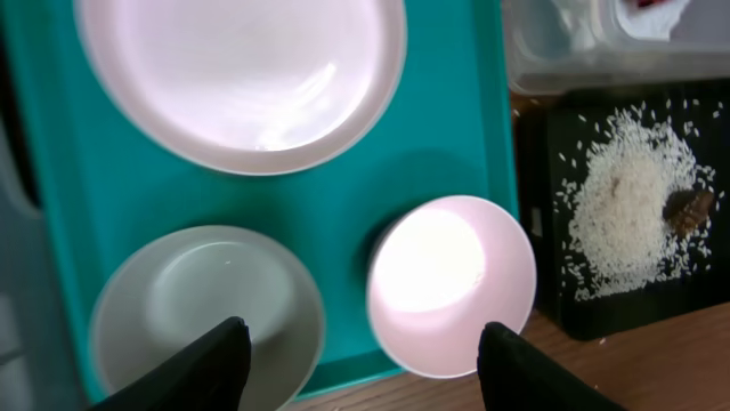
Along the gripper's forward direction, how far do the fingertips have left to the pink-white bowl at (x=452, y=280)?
6.4 inches
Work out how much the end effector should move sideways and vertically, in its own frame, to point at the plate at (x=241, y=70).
left: 3.1 inches and up: 1.8 inches
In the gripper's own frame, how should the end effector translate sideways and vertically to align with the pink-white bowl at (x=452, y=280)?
right: 2.6 inches and down: 4.1 inches
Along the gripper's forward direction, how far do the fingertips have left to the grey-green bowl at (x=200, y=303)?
4.6 inches
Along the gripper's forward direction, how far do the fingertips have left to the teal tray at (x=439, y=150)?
7.8 inches
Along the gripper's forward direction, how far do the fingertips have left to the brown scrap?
8.4 inches
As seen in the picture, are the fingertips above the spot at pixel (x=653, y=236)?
no
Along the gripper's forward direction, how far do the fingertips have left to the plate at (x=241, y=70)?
7.1 inches
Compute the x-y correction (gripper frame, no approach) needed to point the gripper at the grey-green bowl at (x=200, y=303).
left: 4.2 inches and down: 3.6 inches
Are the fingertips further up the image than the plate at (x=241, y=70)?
no
